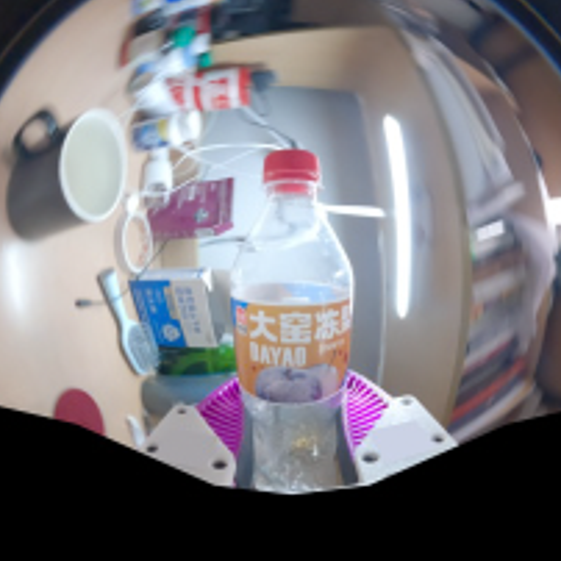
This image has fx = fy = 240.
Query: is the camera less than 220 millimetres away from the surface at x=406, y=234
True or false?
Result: false
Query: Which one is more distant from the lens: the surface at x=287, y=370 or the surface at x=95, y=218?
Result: the surface at x=95, y=218
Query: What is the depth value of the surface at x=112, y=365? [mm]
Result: ~258 millimetres
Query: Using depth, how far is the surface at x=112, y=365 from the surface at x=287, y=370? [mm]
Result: ~305 millimetres
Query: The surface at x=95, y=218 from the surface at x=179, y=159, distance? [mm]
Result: ~372 millimetres
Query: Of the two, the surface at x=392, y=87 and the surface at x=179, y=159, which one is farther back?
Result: the surface at x=179, y=159
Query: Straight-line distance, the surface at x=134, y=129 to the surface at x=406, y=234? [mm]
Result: ~474 millimetres
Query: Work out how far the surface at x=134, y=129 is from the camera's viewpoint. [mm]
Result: ~284 millimetres
